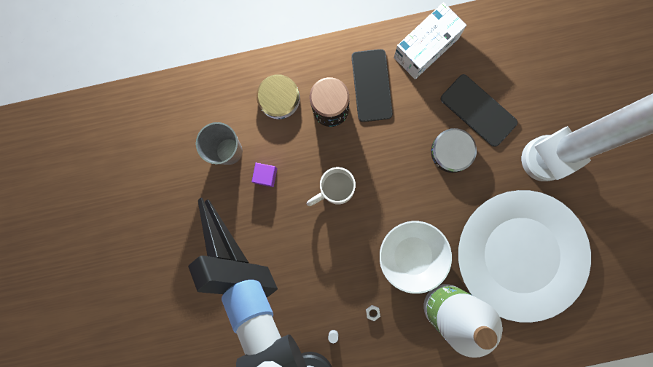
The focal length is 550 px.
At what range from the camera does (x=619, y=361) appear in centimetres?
173.8

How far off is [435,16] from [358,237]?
0.45 meters

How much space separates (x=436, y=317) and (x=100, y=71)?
1466mm

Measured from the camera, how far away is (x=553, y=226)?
108.2 cm

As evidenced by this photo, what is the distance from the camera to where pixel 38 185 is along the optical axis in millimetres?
1130

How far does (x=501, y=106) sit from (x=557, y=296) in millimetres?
386

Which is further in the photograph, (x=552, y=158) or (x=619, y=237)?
(x=619, y=237)

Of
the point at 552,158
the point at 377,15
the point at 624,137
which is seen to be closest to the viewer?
the point at 624,137

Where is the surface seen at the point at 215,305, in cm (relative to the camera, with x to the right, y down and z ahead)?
(-22.2, 24.3, 109.9)

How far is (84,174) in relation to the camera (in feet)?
3.70

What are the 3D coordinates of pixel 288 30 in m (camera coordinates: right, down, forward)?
(-0.129, -0.515, 1.858)

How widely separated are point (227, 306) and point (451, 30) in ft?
2.16

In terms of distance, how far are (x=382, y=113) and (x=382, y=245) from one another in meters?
0.27

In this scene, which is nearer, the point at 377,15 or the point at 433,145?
the point at 433,145

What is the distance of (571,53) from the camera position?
43.87 inches

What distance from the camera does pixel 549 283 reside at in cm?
107.6

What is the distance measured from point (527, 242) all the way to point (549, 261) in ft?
0.18

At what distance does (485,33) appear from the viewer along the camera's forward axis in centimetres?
112.3

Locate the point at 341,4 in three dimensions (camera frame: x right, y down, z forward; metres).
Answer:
(0.050, -0.606, 1.859)

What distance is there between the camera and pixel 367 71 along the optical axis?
3.665 ft

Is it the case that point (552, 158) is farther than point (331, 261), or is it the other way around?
point (331, 261)

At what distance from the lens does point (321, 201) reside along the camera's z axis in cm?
110.8

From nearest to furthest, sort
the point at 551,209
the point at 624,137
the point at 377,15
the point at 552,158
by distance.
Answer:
the point at 624,137
the point at 552,158
the point at 551,209
the point at 377,15
